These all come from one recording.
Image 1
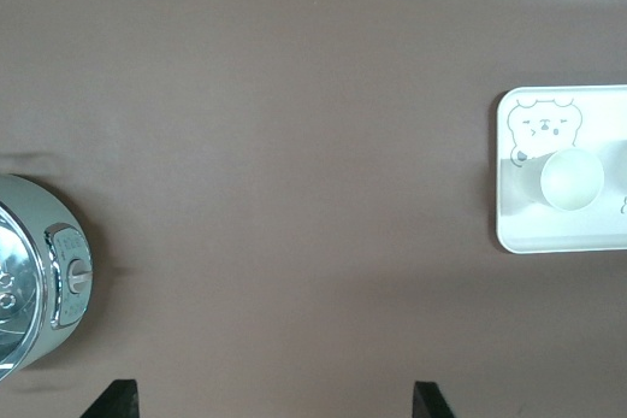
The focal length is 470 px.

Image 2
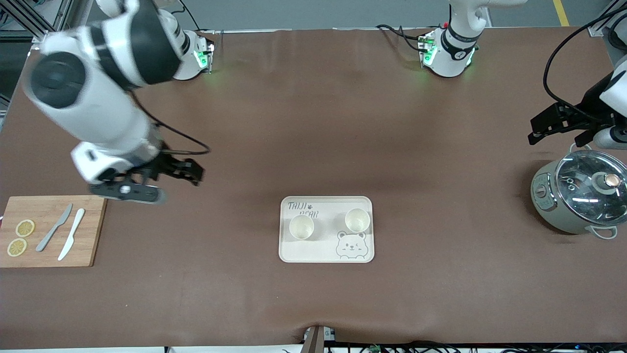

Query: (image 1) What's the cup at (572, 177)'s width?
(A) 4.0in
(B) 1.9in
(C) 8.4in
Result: A
